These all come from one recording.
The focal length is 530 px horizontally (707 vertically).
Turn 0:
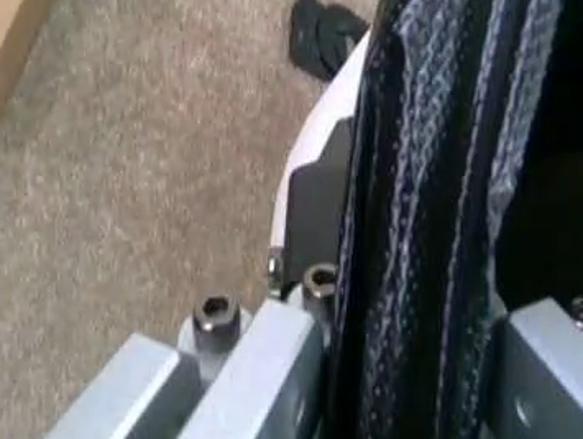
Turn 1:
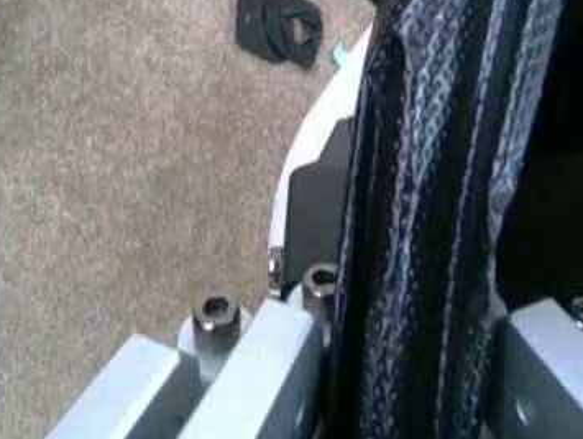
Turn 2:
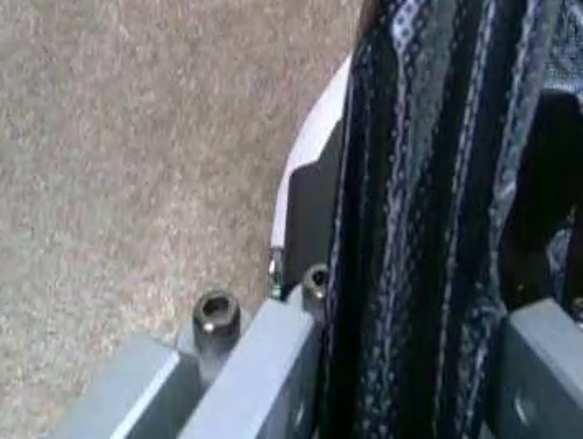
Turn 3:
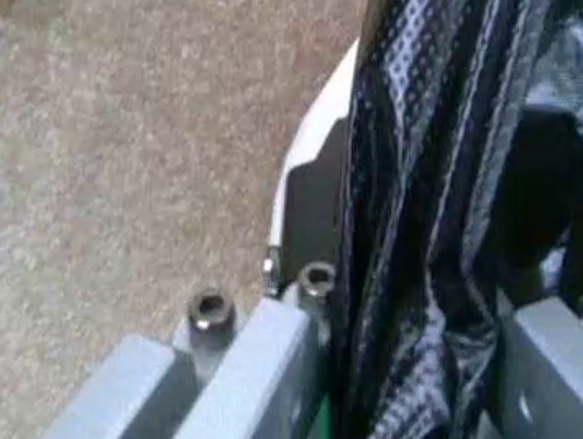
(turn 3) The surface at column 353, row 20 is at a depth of thirty-six centimetres.
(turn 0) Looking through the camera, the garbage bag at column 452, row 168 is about eight centimetres away.
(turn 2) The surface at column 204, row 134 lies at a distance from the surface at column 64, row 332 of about twelve centimetres.
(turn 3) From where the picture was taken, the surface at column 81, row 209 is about thirty centimetres away.
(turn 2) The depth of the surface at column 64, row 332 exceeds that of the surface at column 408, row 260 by twenty-four centimetres.
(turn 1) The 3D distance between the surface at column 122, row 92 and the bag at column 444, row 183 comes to thirty-eight centimetres.
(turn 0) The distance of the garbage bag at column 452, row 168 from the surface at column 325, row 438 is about four centimetres.
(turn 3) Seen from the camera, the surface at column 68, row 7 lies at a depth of thirty centimetres.
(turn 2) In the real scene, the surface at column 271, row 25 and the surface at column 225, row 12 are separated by four centimetres, point to point.
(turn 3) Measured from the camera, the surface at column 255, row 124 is thirty-four centimetres away.
